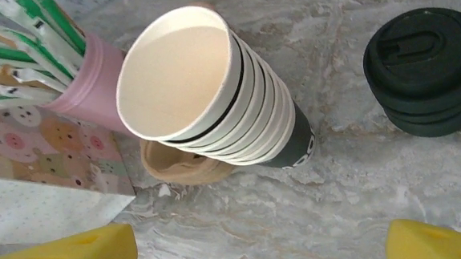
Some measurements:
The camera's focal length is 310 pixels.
- If grasping right here misses the top lid, was the gripper too far to the right or left in the camera view?
- Left
- If the image were cropped to keep only x < width / 2, would the top lid be cut out?
- Yes
